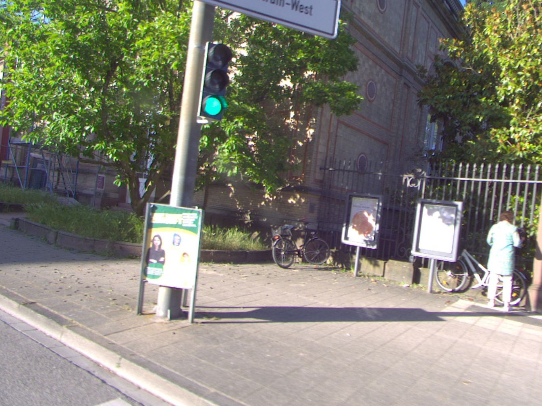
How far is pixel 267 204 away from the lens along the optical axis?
10.9 metres

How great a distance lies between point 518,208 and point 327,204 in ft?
15.1

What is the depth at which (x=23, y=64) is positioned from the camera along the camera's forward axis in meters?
8.93

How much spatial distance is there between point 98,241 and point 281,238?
11.9 feet

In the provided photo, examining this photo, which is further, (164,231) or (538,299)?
(538,299)

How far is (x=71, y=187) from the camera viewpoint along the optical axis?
18.9 m

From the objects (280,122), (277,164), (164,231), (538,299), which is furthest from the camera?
(280,122)

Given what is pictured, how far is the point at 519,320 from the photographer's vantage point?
19.5 ft

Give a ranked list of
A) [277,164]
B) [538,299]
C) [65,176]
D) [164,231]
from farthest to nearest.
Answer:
[65,176] > [277,164] > [538,299] > [164,231]

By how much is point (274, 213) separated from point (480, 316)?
5.91m

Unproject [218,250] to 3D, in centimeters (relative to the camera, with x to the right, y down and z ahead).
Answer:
(-109, 98, 859)

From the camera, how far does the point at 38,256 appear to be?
7.73m

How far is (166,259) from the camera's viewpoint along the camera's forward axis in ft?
15.4

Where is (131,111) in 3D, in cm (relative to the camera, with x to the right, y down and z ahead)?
(-323, -206, 986)

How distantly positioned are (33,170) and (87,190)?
5.13 meters

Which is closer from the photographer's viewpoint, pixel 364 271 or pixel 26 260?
pixel 26 260

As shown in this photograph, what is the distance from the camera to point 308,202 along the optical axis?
9937mm

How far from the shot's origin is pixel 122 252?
825cm

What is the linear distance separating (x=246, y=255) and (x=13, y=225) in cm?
610

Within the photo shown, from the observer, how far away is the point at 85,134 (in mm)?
8666

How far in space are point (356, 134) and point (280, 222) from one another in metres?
3.52

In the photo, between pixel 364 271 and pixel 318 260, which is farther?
pixel 318 260

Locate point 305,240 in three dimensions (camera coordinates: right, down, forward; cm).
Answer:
(85, 86, 947)
